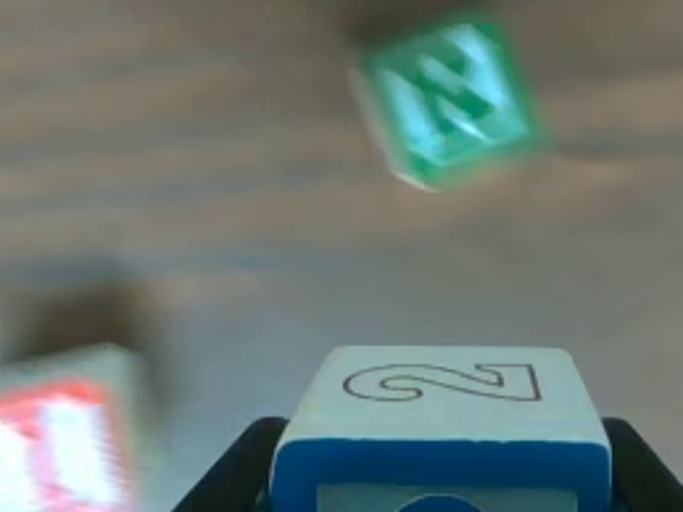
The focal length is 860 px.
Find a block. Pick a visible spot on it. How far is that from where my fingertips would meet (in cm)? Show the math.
Where the fingertips would meet: pixel (422, 465), depth ≈ 9.5 cm
Block: pixel (444, 452), depth ≈ 7.4 cm
Ahead = object depth − fingertip depth = 7.4 − 9.5 = -2.1 cm
Right of the fingertips ≈ 0.2 cm
Down from the fingertips ≈ -0.8 cm
Total distance = √(ahead² + right² + down²) = √((-2.1)² + 0.2² + (-0.8)²) = 2.3 cm
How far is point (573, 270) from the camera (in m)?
0.217
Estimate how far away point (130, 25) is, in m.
0.203
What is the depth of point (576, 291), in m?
0.217
